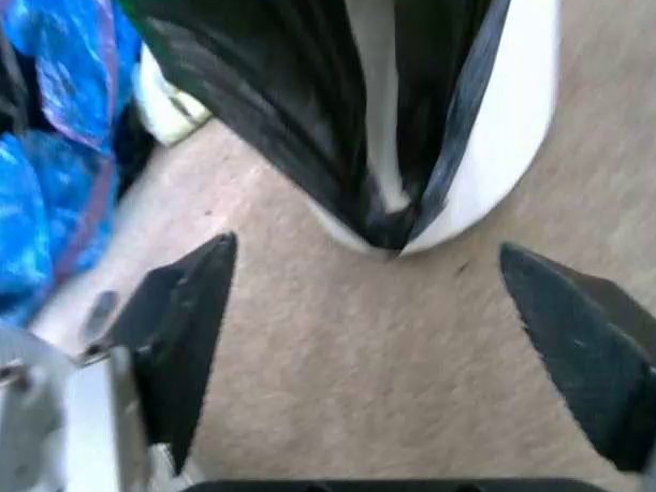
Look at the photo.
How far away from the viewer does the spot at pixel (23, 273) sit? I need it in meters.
0.563 m
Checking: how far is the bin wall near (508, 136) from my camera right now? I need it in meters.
0.226 m
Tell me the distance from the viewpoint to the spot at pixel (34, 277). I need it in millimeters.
570 mm
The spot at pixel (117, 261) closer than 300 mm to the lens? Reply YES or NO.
NO
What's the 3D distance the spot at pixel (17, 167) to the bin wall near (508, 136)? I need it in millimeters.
705 mm
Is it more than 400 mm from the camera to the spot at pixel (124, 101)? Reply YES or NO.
YES
